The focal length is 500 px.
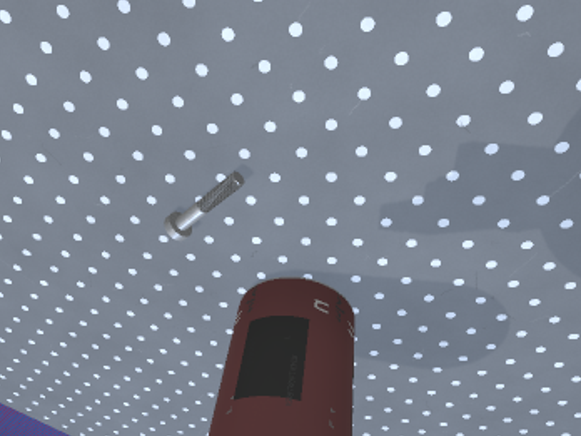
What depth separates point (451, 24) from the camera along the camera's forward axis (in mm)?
152

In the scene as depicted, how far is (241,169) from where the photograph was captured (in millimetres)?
187

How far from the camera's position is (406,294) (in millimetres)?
218

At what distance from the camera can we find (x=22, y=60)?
0.168 meters

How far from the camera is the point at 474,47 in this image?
6.11 inches

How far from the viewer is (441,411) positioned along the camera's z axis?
271 millimetres

